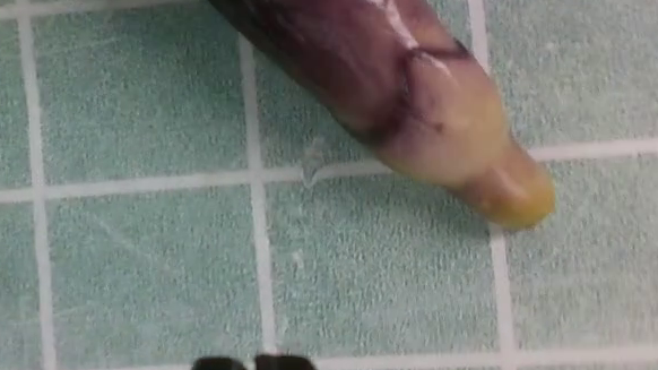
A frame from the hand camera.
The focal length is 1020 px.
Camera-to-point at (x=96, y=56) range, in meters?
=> 0.221 m from the camera.
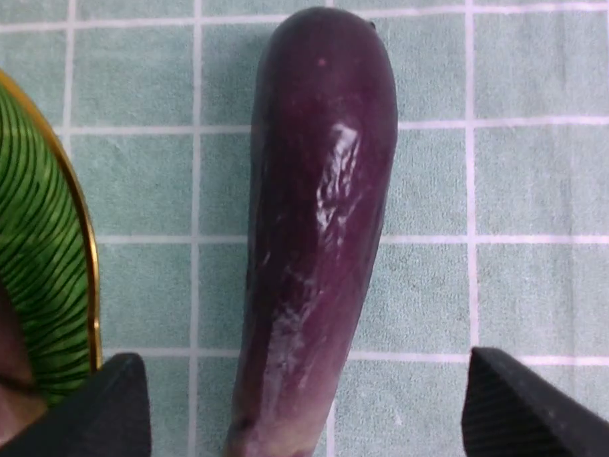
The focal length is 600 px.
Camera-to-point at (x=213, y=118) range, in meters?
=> 0.213 m from the camera.
